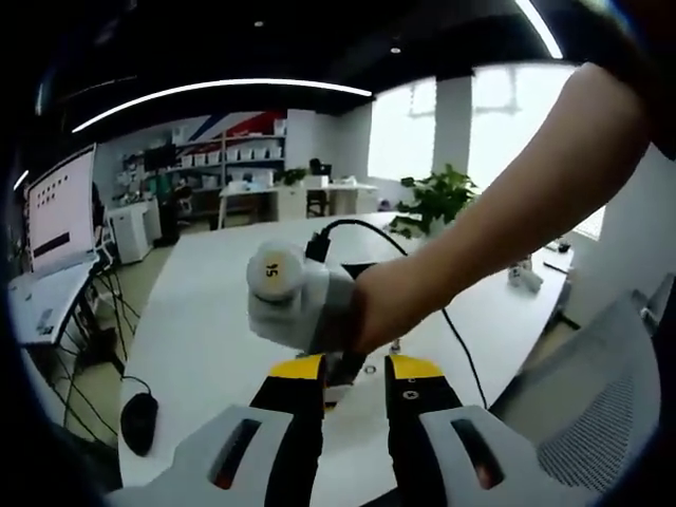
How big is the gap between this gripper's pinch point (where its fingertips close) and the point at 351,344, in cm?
4.6

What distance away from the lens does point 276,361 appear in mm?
338

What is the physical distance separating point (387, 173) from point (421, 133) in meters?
1.053

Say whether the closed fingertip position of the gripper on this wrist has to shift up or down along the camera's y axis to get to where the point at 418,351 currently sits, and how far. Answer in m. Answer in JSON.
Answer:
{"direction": "down", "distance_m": 0.122}

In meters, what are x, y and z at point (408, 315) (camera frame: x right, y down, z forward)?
(0.040, 0.040, 0.153)

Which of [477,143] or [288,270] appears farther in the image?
[477,143]

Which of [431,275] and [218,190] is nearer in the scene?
[431,275]

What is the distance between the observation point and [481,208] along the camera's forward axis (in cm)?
12.7

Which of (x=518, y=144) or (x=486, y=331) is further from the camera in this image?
(x=518, y=144)

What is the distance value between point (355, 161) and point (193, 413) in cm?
502.8

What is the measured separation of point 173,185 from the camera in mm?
3533

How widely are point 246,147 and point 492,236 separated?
5463 millimetres

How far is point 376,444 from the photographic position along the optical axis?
213 millimetres

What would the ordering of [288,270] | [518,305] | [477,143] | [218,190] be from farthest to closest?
[218,190], [477,143], [518,305], [288,270]

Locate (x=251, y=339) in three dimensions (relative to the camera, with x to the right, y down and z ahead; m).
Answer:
(-0.191, 0.155, 0.378)

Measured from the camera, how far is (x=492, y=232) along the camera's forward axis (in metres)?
0.121

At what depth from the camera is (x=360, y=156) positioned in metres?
4.447

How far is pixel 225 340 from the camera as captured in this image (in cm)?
36.2

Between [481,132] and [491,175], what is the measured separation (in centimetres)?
56.9

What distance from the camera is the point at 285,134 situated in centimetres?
458.6

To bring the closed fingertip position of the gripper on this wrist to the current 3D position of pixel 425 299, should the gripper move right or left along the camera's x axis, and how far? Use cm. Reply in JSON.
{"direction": "right", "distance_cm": 5.3}

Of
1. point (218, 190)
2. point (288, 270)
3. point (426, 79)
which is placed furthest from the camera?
point (218, 190)

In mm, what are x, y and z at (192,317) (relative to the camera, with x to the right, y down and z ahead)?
(-362, 134, 403)

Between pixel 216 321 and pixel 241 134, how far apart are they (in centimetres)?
539.5

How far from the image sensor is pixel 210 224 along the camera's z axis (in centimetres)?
347.2

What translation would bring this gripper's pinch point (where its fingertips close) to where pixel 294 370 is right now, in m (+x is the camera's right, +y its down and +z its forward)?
(-0.024, 0.001, -0.033)

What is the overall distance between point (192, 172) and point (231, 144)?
3.651 feet
